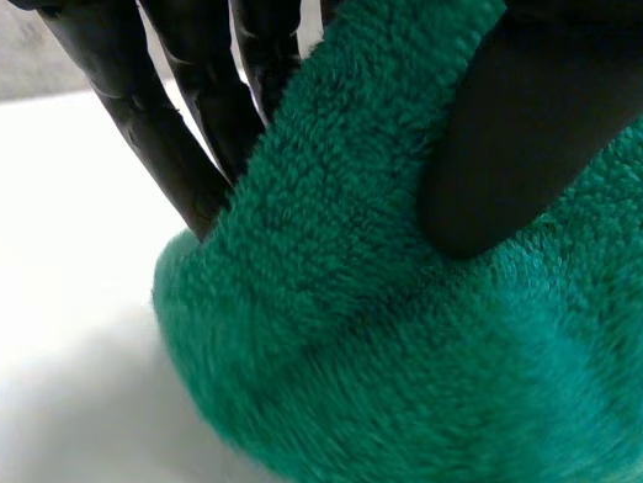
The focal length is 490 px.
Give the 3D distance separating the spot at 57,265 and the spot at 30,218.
67mm

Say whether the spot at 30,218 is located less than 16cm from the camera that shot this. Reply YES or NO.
NO

